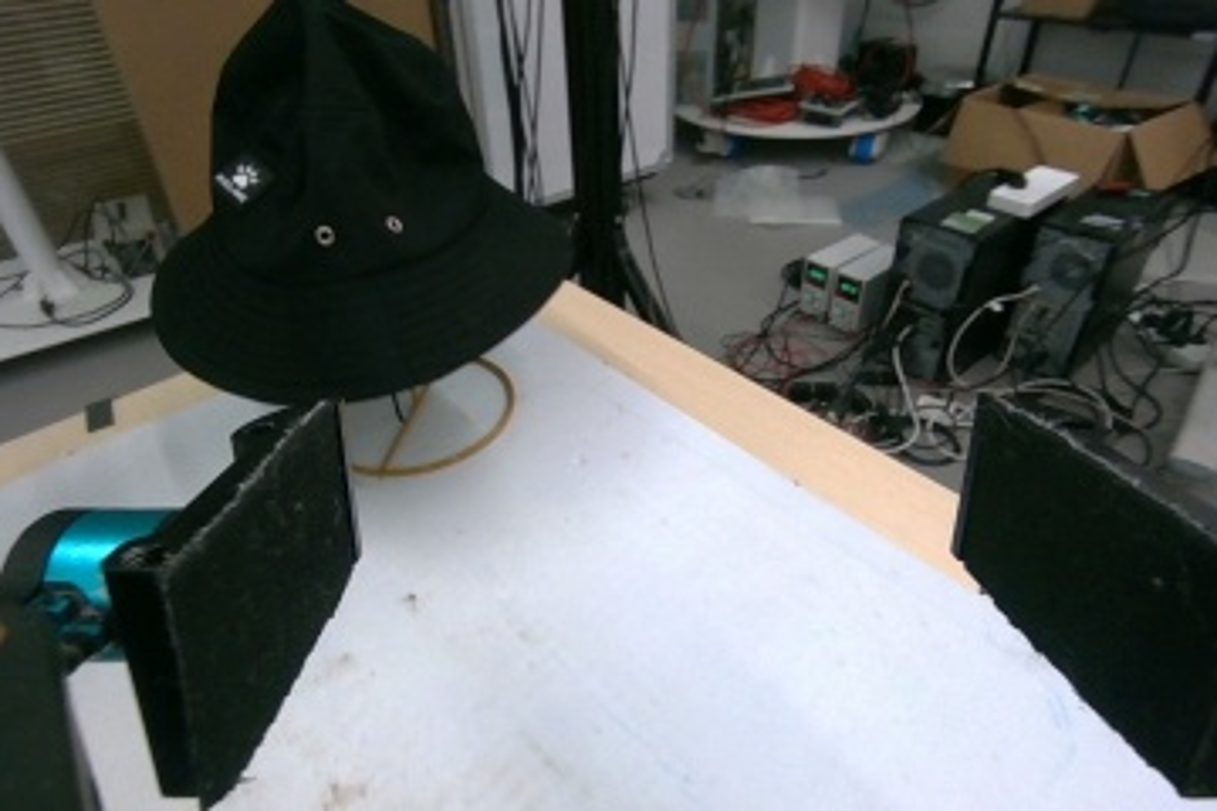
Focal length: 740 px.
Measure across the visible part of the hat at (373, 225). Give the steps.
Real size ≈ 21.3 cm
Opposite edges: (214, 174), (555, 284)
Size in pixels = √((555 − 214)² + (284 − 174)²) = 358 px
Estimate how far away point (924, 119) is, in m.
2.976
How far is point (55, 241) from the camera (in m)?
2.279
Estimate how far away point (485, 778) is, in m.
0.351
